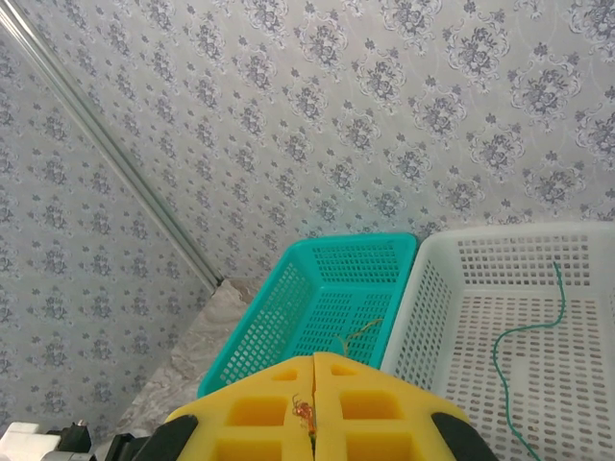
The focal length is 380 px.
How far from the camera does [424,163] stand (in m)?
0.534

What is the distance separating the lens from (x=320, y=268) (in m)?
0.747

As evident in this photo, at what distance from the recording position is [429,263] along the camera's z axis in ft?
1.863

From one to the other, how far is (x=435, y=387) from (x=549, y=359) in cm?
14.4

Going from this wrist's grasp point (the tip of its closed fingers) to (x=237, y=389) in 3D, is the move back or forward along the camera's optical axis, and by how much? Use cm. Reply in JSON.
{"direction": "back", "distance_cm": 2.0}

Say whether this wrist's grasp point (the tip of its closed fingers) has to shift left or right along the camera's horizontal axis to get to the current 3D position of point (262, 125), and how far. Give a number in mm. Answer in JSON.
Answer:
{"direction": "left", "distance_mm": 76}

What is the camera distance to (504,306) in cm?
55.1

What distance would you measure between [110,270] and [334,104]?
1.945 feet

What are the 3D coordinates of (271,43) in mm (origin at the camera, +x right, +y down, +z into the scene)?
(-51, -256, 510)

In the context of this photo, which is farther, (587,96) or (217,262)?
(217,262)

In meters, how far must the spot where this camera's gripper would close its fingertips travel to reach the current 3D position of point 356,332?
0.561

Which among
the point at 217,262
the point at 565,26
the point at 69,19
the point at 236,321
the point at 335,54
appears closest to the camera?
the point at 565,26

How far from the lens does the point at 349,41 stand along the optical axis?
18.31 inches

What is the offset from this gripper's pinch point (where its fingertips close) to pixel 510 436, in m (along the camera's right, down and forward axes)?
(0.227, 0.197, 0.327)

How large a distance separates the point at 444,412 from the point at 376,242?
0.594m

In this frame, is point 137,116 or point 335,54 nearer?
point 335,54

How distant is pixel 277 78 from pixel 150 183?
18.05 inches

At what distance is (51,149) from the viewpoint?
717mm

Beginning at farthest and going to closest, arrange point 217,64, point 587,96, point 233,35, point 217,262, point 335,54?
1. point 217,262
2. point 217,64
3. point 233,35
4. point 335,54
5. point 587,96

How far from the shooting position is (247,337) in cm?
61.9

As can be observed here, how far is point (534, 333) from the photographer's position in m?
0.500

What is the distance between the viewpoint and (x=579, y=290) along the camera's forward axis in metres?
0.513

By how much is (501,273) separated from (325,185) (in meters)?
0.307

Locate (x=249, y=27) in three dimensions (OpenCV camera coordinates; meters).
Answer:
(-0.081, -0.278, 0.508)

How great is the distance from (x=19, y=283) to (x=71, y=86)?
0.387 metres

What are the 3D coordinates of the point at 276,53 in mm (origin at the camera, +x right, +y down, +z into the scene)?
(-45, -246, 517)

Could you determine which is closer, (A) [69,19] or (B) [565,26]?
(B) [565,26]
